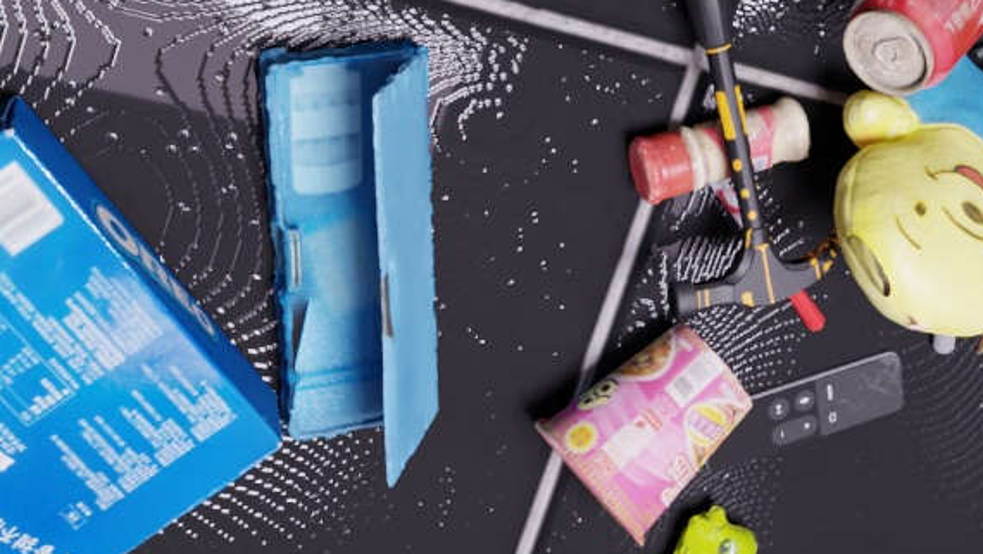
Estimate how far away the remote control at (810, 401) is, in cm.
106.3
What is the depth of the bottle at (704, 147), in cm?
96.6
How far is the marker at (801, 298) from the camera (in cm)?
101.6
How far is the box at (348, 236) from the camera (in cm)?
86.8
